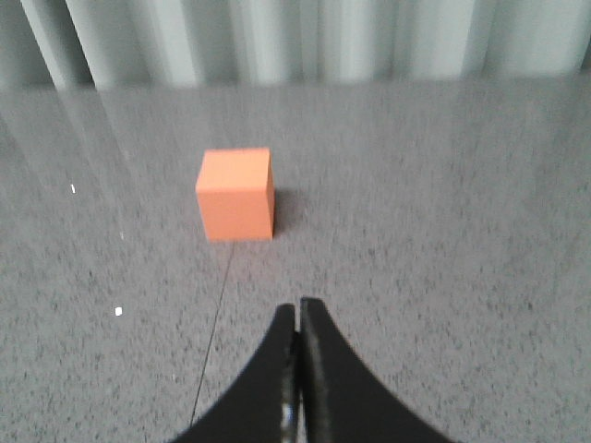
In this image, which is closer: the surface at [278, 370] or the surface at [131, 16]?
=> the surface at [278, 370]
In this image, which is closer: the surface at [577, 197] or the surface at [317, 405]?
=> the surface at [317, 405]
In this image, which is closer: the surface at [475, 226] or the surface at [582, 51]?
=> the surface at [475, 226]
How distant is the surface at [317, 405] from the surface at [475, 226]? A rough figure will do.
=> about 38 cm
Distance of the surface at [98, 285] from the lens? A rough figure will do.
=> about 39 cm
Determine the distance from the surface at [98, 285] to the surface at [582, 51]. A rough figure will do.
=> about 68 cm
How much is the distance from the surface at [278, 370] to the surface at [131, 16]? A rough figure will do.
=> about 70 cm
